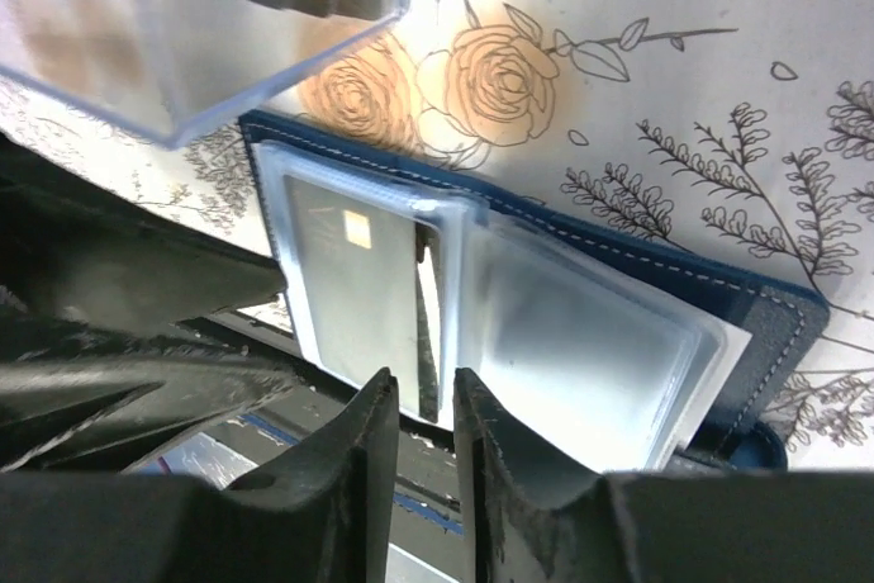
What is the forward (approach-axis) distance from the jaw tips to the floral cloth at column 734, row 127? In meters, please. Return JSON. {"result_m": 0.007}
Gripper needs to go left or right to reach the card holder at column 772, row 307? Return JSON. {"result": "right"}
What's the distance from my viewpoint to the card holder? In meters, please. Return JSON. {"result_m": 0.115}
so is the floral cloth left of the tool tip or what
Return JSON. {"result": false}
